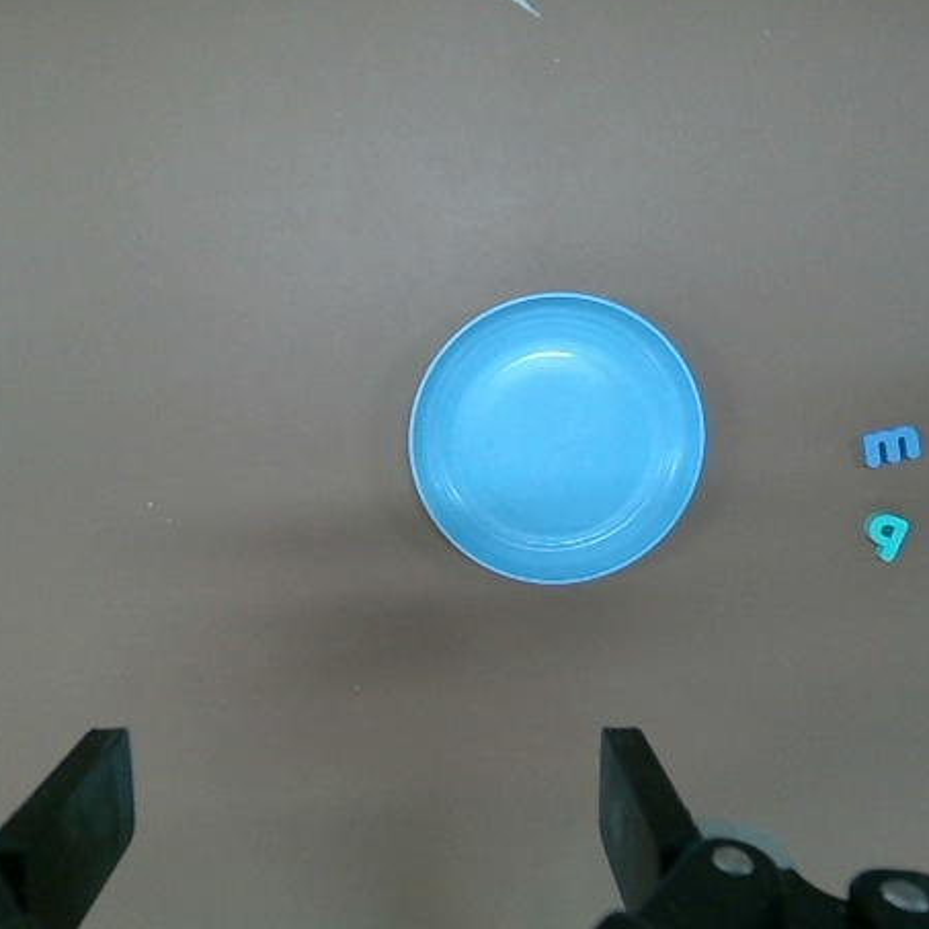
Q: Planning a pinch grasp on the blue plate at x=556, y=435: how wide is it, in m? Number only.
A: 0.196
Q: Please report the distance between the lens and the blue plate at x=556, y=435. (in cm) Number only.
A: 54.9
